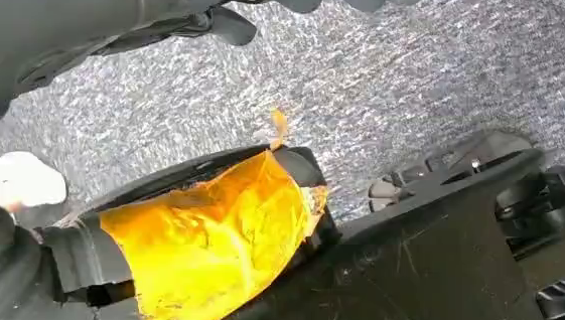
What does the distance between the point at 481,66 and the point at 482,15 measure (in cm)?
6.3

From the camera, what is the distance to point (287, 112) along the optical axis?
2.233 ft

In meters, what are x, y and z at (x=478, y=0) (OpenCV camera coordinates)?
(0.243, -0.198, 0.516)

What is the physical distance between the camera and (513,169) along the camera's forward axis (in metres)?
0.17

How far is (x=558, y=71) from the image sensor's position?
1.584 feet

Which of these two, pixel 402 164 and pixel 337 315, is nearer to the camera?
pixel 337 315

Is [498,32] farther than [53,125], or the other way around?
[53,125]

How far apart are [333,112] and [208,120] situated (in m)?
0.24

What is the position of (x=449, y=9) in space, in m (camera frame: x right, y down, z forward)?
(0.213, -0.192, 0.535)

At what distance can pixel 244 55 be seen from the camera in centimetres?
71.0

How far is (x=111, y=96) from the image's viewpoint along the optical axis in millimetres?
898

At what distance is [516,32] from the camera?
50.0cm

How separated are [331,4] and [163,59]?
1.150 feet

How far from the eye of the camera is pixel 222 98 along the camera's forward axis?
2.457 ft

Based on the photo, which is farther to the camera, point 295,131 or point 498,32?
point 295,131

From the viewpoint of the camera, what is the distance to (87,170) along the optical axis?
97.9cm

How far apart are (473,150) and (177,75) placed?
52.4 cm

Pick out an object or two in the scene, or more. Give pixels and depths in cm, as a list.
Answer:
- grey carpet [513,38]: 50.2 cm
